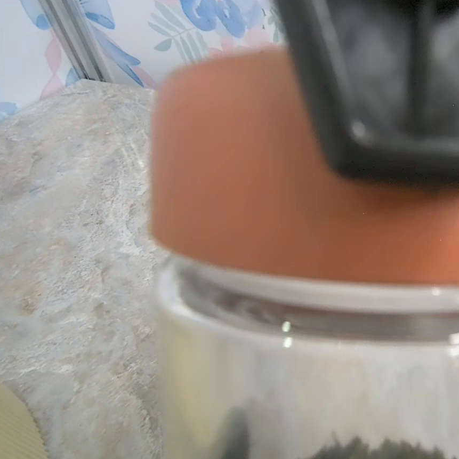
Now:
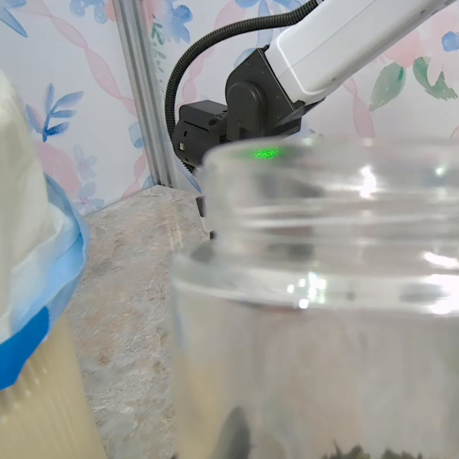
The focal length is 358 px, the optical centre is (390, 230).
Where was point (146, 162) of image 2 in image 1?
[61, 49]
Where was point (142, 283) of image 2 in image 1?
[71, 205]
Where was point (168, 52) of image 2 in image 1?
out of view
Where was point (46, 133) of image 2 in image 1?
out of view
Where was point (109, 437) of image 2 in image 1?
[43, 406]
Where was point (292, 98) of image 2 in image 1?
moved
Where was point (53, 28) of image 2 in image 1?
out of view
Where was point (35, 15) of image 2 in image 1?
out of view
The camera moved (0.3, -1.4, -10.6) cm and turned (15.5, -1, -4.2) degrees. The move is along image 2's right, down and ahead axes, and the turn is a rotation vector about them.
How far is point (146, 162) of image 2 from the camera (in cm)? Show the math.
Same point in image 1: (61, 49)
Lens distortion: small, but non-square pixels can throw off triangulation
Depth: about 76.9 cm
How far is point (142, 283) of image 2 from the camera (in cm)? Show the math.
Same point in image 1: (71, 205)
Lens distortion: small
Without the rotation = (71, 205) rotated by (-15.5, 1, 4.2) degrees = (78, 279)
Shift in x = 78 - 142 = -64 px
Pixels from centre = 78 - 390 = -312 px
Depth = (focal length * move right - pixels from centre * move ahead) / shift = (358 * 0.3 - (-312) * (-10.6)) / (-64) = (107.4 - 3307.2) / (-64) = -3199.8 / (-64) = 50.0 cm
